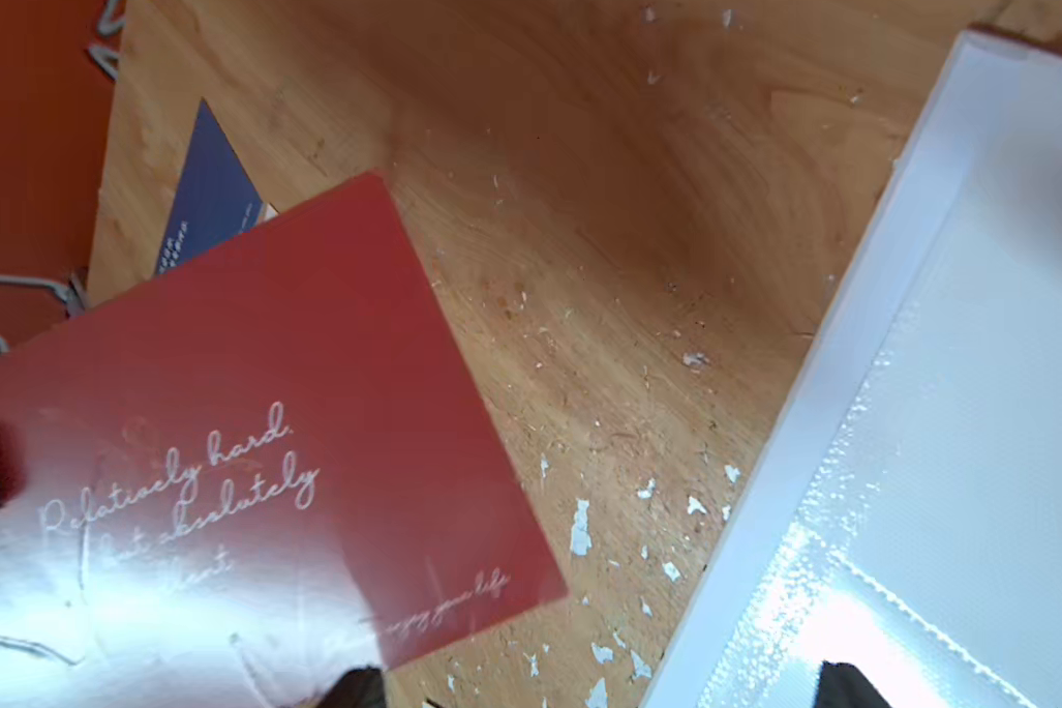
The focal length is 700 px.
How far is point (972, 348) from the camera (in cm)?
15.7
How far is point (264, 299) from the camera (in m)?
0.147
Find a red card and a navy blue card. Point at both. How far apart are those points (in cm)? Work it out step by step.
Red card: pixel (261, 520), depth ≈ 15.0 cm
Navy blue card: pixel (219, 205), depth ≈ 40.6 cm
Offset across the image ≈ 18.0 cm
Depth offset = 40.6 - 15.0 = 25.6 cm
Straight-line distance = √(offset across the image² + depth offset²) = √(18.0² + 25.6²) = 31.3 cm
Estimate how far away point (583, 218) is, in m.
0.235
